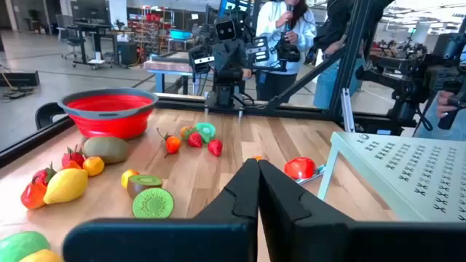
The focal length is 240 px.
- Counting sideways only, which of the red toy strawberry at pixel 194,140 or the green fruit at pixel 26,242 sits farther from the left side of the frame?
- the red toy strawberry
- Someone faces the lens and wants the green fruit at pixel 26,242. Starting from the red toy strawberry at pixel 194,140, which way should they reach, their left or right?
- right
